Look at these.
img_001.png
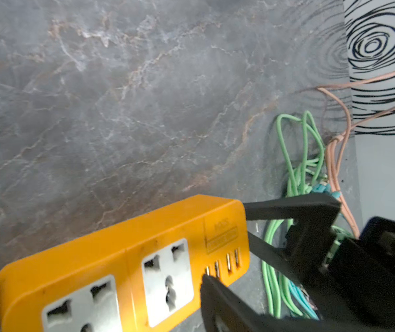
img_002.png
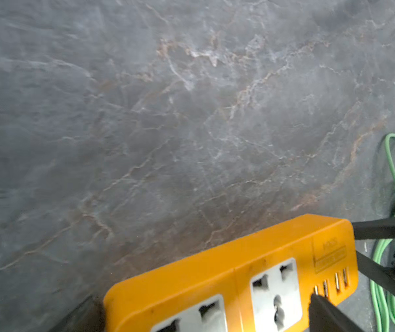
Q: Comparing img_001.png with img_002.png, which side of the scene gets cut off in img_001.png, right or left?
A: left
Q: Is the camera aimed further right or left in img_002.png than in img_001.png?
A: left
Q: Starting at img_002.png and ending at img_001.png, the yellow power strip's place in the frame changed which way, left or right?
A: left
